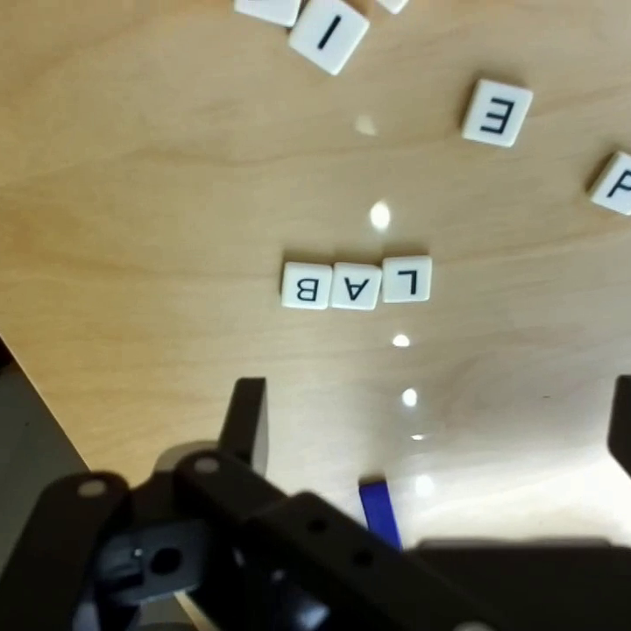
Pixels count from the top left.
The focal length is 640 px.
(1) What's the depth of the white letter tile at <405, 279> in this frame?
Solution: 24.7 cm
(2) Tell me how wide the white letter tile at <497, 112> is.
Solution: 1.9 cm
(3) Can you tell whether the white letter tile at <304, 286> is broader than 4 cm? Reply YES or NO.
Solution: NO
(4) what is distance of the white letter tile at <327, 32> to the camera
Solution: 19.1 cm
